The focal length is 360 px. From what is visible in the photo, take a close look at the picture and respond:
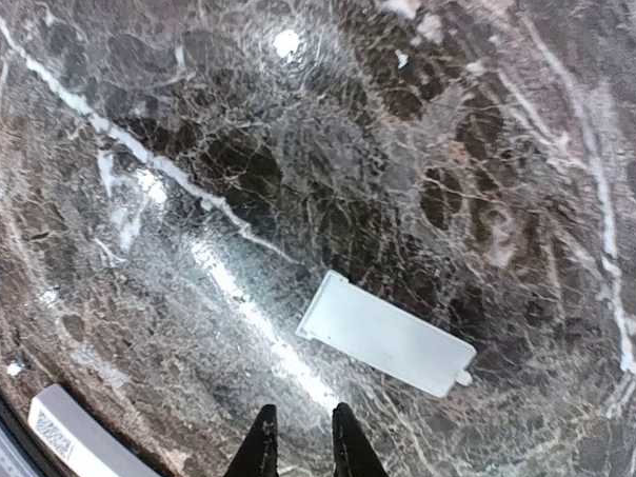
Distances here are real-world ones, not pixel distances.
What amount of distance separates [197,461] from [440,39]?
21.0 cm

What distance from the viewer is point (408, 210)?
0.115 meters

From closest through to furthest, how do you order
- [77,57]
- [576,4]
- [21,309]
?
1. [576,4]
2. [77,57]
3. [21,309]

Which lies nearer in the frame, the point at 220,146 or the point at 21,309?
the point at 220,146

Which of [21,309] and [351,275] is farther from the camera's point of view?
[21,309]

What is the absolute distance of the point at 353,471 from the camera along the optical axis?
0.061 m

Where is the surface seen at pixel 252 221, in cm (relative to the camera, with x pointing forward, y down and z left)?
(12.4, -0.6, 2.3)

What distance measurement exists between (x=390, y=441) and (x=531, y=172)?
11.6cm

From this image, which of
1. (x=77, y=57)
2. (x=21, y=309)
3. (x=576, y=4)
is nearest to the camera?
(x=576, y=4)

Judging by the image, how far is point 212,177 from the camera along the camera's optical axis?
12.4 cm

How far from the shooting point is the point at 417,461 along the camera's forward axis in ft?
0.429

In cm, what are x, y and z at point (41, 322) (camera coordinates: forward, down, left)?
(15.3, 4.7, 15.1)

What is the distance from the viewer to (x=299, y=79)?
0.372 feet

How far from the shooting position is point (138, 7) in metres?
0.117

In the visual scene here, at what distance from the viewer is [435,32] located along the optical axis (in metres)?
0.104

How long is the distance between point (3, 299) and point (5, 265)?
0.96 inches

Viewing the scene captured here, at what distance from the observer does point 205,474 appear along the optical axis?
0.150m

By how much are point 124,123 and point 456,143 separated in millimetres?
125

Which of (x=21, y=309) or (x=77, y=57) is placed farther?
(x=21, y=309)

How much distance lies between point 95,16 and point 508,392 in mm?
239

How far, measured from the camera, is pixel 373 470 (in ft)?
0.201

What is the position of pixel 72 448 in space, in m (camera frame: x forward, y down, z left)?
(0.139, 0.113, 0.130)

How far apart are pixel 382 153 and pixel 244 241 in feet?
0.185
